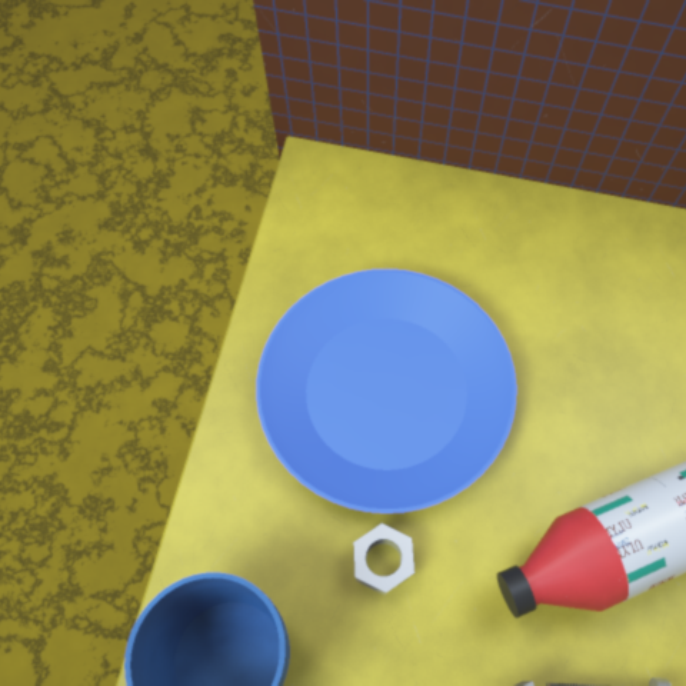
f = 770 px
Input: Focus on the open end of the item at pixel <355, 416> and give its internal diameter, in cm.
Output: 18
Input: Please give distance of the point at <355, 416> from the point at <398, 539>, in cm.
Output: 10
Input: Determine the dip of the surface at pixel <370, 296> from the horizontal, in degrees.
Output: 29
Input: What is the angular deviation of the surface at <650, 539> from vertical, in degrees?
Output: 80
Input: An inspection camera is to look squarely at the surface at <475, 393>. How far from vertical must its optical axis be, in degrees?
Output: 28
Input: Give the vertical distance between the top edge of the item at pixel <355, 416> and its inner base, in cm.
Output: 2
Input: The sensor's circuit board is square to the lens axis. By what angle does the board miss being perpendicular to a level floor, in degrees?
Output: 66
